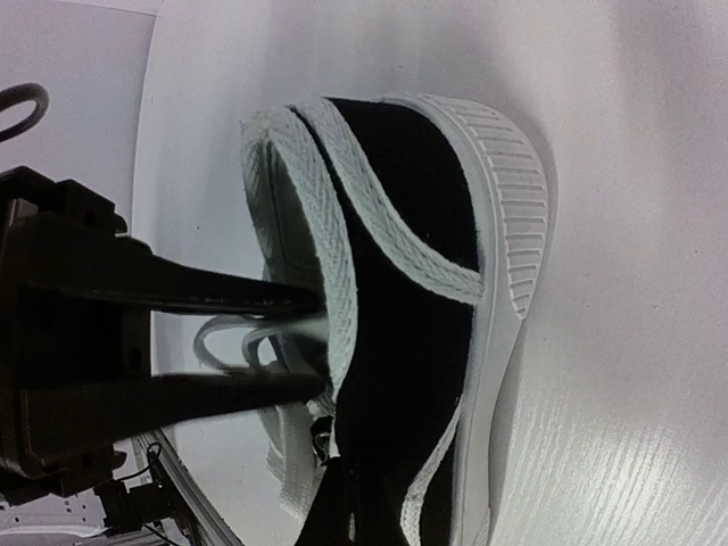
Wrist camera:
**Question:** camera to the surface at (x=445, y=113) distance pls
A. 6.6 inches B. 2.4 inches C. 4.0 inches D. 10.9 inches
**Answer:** C.

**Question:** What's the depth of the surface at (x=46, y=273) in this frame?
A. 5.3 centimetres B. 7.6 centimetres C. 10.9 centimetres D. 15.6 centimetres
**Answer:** B.

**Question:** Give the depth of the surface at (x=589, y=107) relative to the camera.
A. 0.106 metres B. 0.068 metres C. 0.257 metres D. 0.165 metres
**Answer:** A.

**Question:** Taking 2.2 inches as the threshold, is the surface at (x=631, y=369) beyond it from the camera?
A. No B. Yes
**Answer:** B.

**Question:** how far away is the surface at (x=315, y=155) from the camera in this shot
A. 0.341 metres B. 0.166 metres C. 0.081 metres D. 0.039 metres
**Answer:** C.

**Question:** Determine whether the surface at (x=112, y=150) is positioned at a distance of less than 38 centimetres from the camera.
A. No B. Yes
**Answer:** A.

